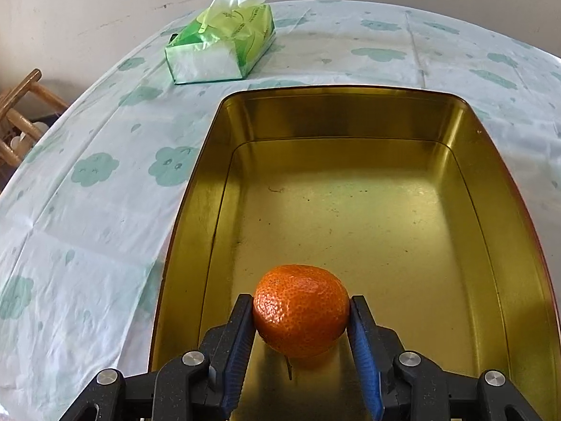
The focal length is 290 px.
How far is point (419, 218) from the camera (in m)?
0.179
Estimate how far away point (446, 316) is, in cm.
14.3
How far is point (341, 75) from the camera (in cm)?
27.8
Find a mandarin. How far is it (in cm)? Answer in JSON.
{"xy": [299, 302], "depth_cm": 10.1}
